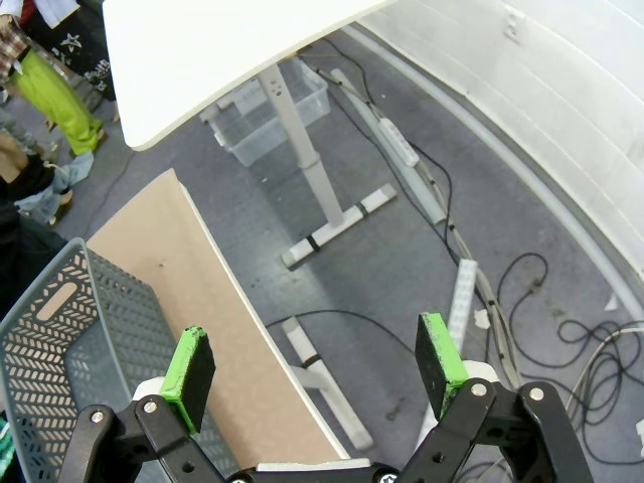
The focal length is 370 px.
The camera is 355 millimeters above the work surface.
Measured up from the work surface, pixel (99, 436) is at 283 millimeters.
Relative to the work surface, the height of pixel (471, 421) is 263 millimeters.
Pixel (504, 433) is 249 millimeters above the work surface.
